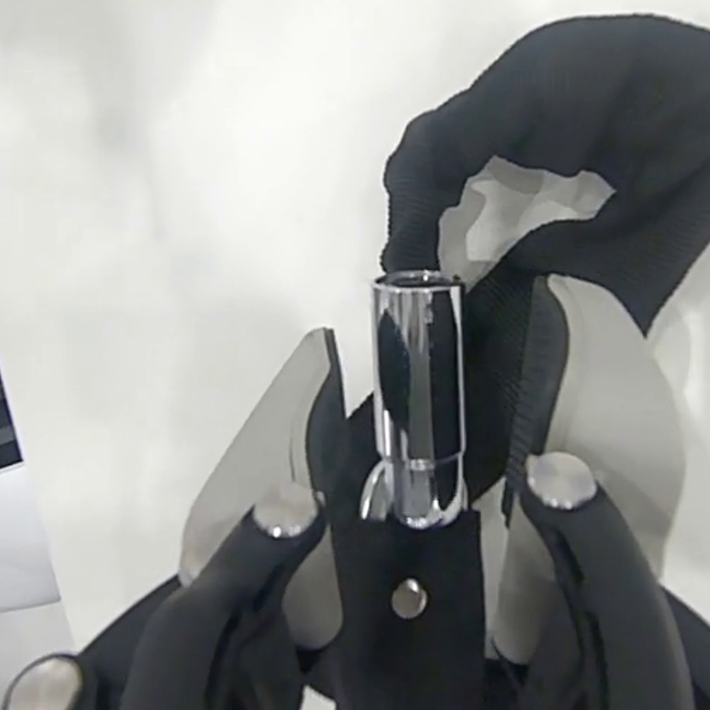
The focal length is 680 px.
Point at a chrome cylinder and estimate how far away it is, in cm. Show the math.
Location: (419, 404)
Opposite edges: (414, 273), (414, 527)
Size in the image = 527 - 273 = 254 px
True size ≈ 4.2 cm
Distance = focal length * true size / size in the image = 680 * 4.2 / 254 = 11.2 cm
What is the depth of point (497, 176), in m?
0.161
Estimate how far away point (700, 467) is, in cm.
14.9
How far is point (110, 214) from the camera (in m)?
0.202
